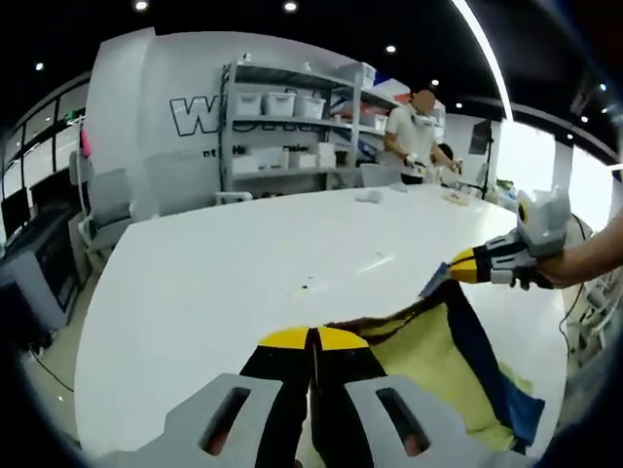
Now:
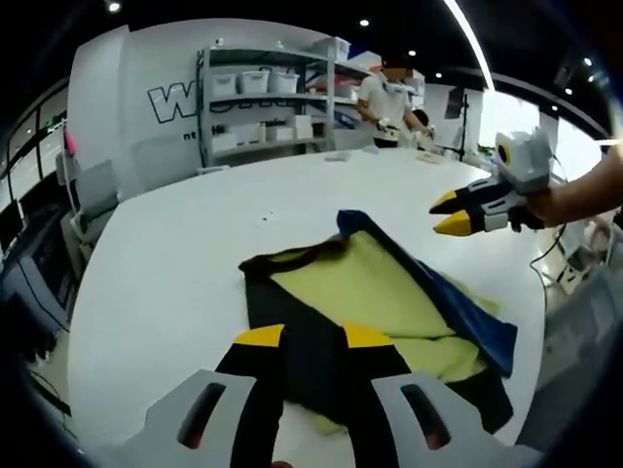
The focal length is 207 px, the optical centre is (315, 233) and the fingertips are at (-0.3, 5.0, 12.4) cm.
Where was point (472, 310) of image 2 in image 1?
[513, 393]
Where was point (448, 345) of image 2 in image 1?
[490, 432]
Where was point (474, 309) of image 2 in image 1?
[515, 391]
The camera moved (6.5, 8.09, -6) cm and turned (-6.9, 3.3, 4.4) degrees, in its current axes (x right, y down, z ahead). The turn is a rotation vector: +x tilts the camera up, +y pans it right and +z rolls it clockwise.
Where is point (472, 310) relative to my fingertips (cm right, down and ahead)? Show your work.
Match in image 1: (513, 393)
Lens distortion: too large to triangulate
Depth by eye ≈ 21.1 cm
Right of the camera ≈ 21.9 cm
Down from the camera ≈ 10.7 cm
Offset = (right, down, depth) − fingertips = (21.9, 10.7, 21.1) − (-0.3, 5.0, 12.4) = (22.2, 5.7, 8.7) cm
Between the fingers? no
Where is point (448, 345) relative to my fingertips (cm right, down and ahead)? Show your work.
Match in image 1: (490, 432)
Lens distortion: too large to triangulate
Depth by eye ≈ 17.2 cm
Right of the camera ≈ 15.0 cm
Down from the camera ≈ 12.6 cm
Offset = (right, down, depth) − fingertips = (15.0, 12.6, 17.2) − (-0.3, 5.0, 12.4) = (15.3, 7.6, 4.8) cm
Between the fingers? no
